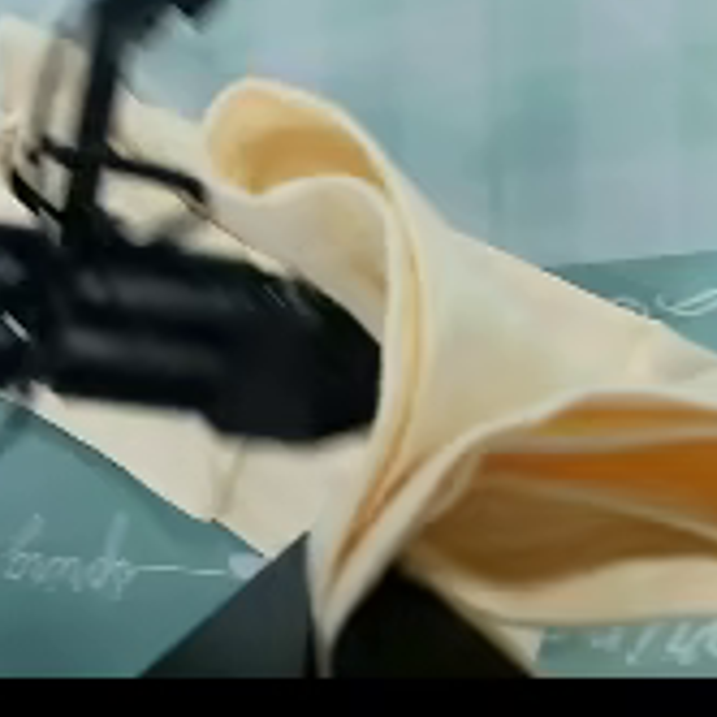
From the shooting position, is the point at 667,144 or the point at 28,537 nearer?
the point at 667,144

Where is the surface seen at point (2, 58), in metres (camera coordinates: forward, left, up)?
(0.571, 0.207, 0.175)

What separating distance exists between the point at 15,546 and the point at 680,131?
419 millimetres

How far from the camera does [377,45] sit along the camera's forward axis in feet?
1.519

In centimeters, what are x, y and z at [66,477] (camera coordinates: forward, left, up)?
(55.0, 16.4, -6.7)

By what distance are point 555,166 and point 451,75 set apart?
0.218ft

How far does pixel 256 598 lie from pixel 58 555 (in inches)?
16.97

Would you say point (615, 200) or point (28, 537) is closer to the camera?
point (615, 200)

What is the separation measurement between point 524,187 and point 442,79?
0.215ft

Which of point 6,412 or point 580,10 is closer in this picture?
point 580,10

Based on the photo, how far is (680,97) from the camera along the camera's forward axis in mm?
394

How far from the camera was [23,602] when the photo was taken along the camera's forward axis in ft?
1.841

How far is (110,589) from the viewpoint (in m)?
0.528

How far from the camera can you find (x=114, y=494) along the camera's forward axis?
20.91 inches

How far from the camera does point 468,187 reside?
438 millimetres

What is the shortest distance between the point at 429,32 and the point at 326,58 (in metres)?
0.053

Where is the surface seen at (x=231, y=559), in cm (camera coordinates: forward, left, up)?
(48.8, 6.3, -10.0)

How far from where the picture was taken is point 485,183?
434 mm

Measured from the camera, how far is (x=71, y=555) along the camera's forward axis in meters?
0.544

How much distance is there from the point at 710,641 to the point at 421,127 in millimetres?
247

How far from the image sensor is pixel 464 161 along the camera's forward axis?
0.440 m
